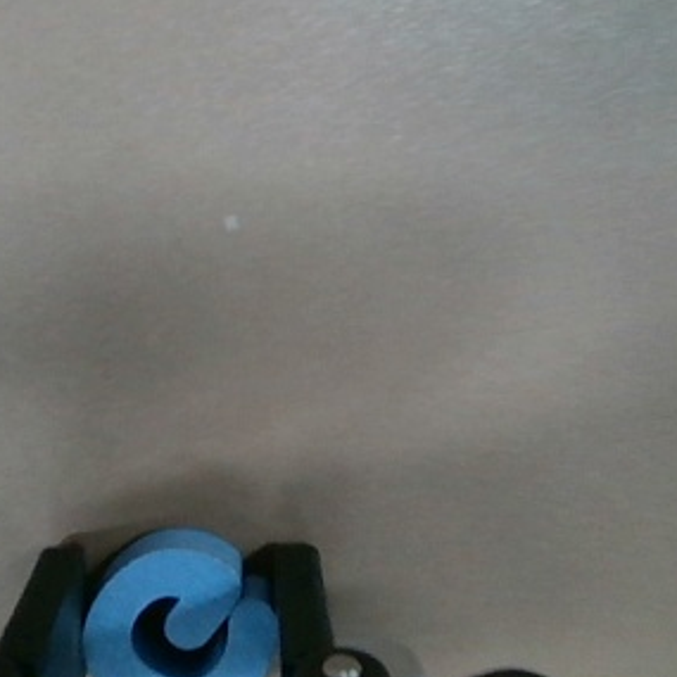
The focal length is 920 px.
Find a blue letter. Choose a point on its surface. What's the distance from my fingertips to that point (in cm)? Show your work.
Where the fingertips would meet: at (177, 595), depth ≈ 16.4 cm
Blue letter: at (172, 633), depth ≈ 14.9 cm
Forward = object depth - fingertip depth = 14.9 - 16.4 = -1.5 cm
Right of the fingertips ≈ 0.0 cm
Down from the fingertips ≈ 0.1 cm
Straight-line distance = √(forward² + right² + down²) = √((-1.5)² + 0.0² + 0.1²) = 1.5 cm
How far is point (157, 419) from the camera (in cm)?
15.4
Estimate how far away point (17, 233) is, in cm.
15.0
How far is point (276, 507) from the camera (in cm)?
15.5
